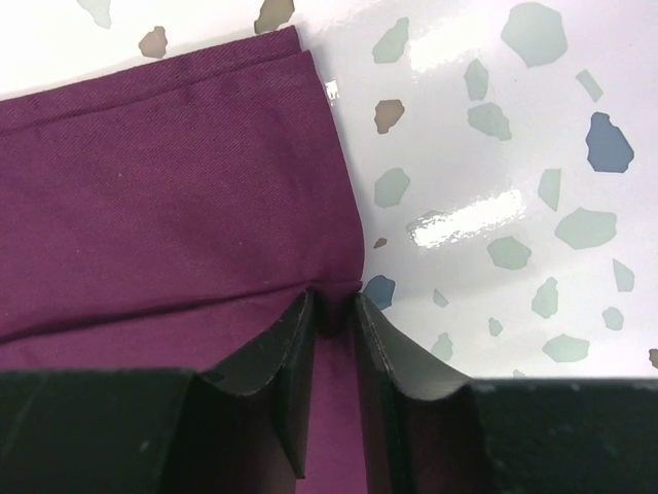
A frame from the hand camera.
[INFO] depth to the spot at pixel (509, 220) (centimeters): 13.8
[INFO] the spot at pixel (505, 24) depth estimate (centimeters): 11.5
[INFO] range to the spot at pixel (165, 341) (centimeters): 15.8
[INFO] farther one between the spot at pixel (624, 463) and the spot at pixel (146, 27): spot at pixel (146, 27)
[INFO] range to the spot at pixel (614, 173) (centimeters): 13.0
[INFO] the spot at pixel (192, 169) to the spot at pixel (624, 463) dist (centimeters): 13.2
